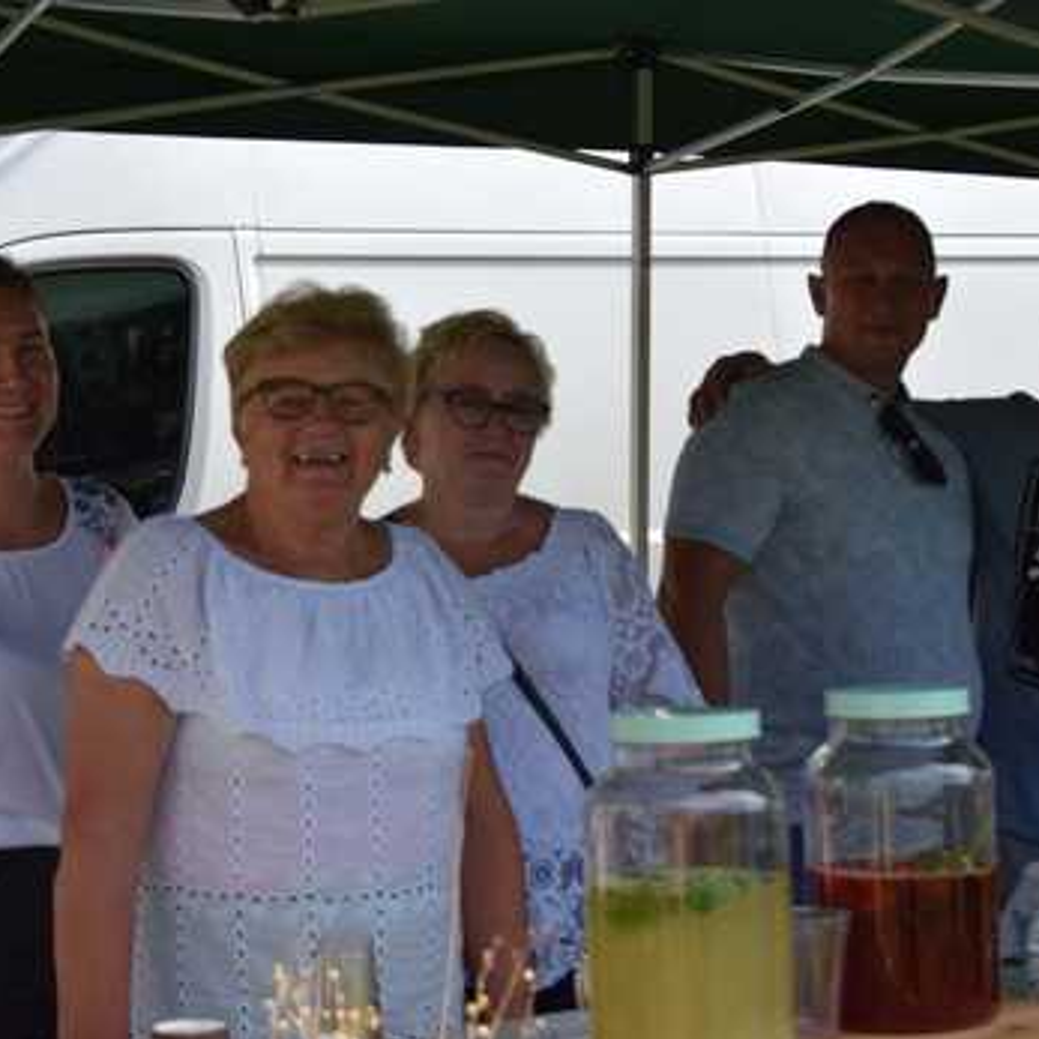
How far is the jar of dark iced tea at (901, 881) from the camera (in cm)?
202.3
